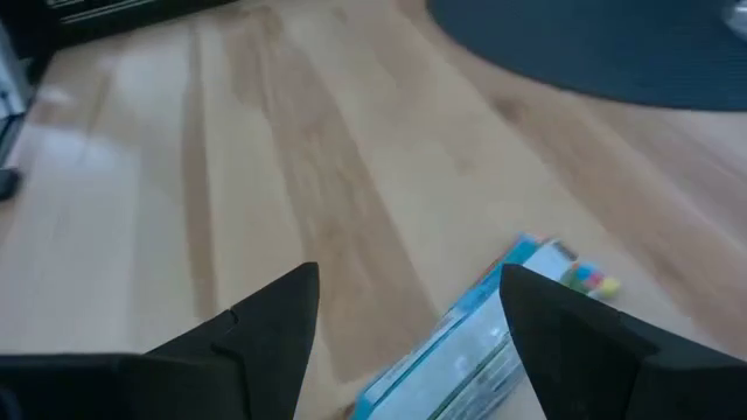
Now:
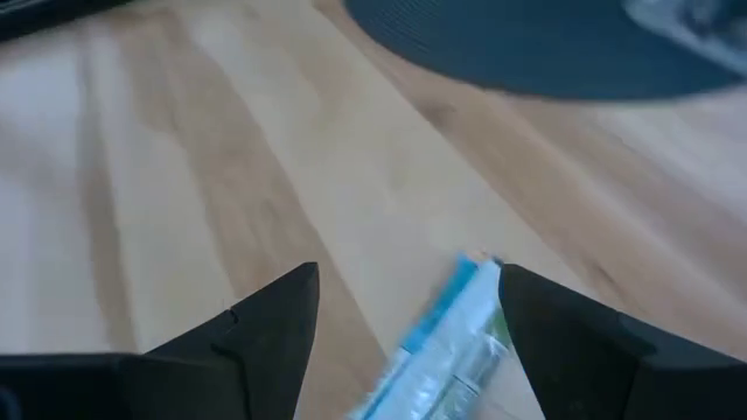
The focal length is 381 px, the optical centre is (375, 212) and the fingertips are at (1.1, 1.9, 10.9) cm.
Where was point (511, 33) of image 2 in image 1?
[593, 39]
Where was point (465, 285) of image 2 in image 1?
[522, 258]
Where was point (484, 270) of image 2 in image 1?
[543, 248]
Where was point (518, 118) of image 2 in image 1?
[592, 117]
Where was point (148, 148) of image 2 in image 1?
[241, 122]
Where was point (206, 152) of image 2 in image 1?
[290, 128]
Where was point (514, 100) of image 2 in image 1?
[590, 101]
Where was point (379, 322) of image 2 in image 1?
[436, 288]
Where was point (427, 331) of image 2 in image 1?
[482, 297]
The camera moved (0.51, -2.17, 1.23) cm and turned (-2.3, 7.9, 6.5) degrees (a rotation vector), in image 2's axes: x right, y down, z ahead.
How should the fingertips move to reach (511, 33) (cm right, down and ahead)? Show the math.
Same point in image 1: (593, 39)
Lens distortion: small
Corrected for the turn = (593, 39) rotated by (2.3, -7.9, -6.5) degrees = (511, 12)
Disparity in y = 12 - 33 = -21 px
Pixels from centre = 12 - 212 = -200 px
Depth = (focal length · move down - pixels from centre · move ahead) / disparity = (381 · (-2.17) - (-200) · 1.23) / (-21) = (-826.77 - (-246)) / (-21) = -580.77 / (-21) = 27.7 cm
Right of the camera ≈ 10.0 cm
Down from the camera ≈ -13.2 cm
From the fingertips = (right, down, depth) - fingertips = (10.0, -13.2, 27.7) - (1.1, 1.9, 10.9) = (8.9, -15.1, 16.8) cm
Between the fingers? no
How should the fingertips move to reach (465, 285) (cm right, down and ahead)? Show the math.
Same point in image 1: (522, 258)
Lens distortion: small
Corrected for the turn = (522, 258) rotated by (2.3, -7.9, -6.5) degrees = (467, 228)
Disparity in y = 228 - 285 = -57 px
Pixels from centre = 228 - 212 = 16 px
Depth = (focal length · move down - pixels from centre · move ahead) / disparity = (381 · (-2.17) - 16 · 1.23) / (-57) = (-826.77 - 19.68) / (-57) = -846.45 / (-57) = 14.9 cm
Right of the camera = (x - centre x) · depth / focal length = (465 - 375) · 14.9 / 381 = 3.5 cm
Down from the camera = (y - centre y) · depth / focal length = (285 - 212) · 14.9 / 381 = 2.9 cm
From the fingertips = (right, down, depth) - fingertips = (3.5, 2.9, 14.9) - (1.1, 1.9, 10.9) = (2.4, 1.0, 4.0) cm
Between the fingers? no
